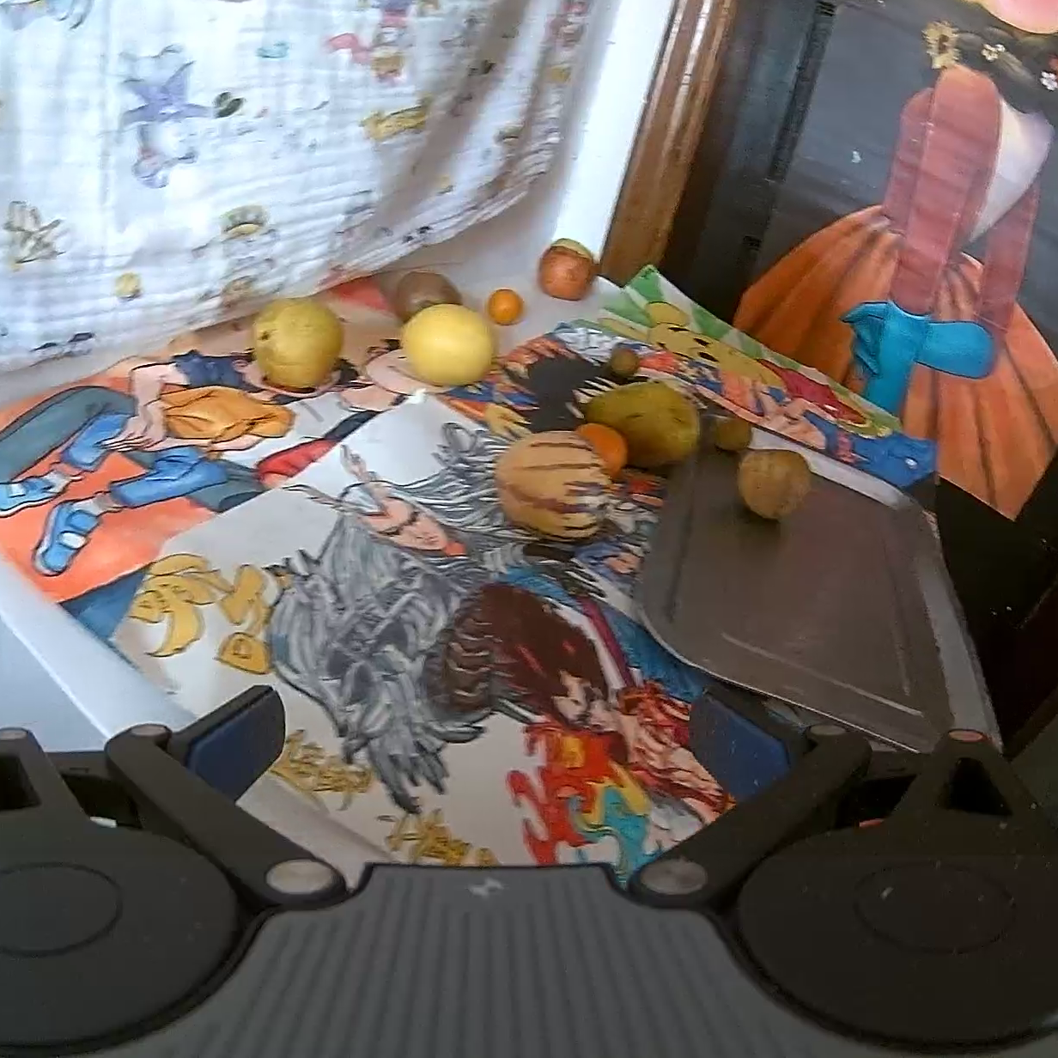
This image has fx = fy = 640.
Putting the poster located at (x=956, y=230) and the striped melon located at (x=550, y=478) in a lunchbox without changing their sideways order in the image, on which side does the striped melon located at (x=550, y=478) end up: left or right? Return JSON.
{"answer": "left"}
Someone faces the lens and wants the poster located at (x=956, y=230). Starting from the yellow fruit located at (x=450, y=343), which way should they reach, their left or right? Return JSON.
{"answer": "left"}
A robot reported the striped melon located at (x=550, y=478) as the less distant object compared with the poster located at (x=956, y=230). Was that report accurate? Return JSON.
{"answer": "yes"}
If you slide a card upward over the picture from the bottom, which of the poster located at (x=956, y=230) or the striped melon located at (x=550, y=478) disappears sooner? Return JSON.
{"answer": "the striped melon"}
